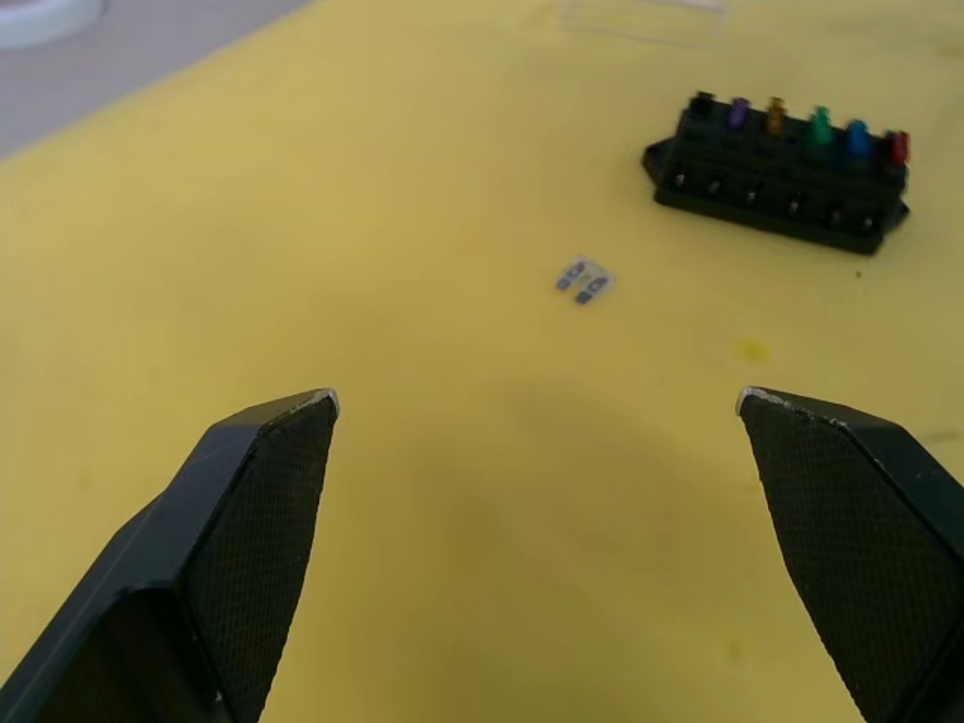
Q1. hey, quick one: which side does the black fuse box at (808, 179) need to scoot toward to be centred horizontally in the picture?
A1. left

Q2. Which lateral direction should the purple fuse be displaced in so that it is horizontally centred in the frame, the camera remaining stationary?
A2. left

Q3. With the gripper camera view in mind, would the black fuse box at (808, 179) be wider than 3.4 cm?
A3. yes

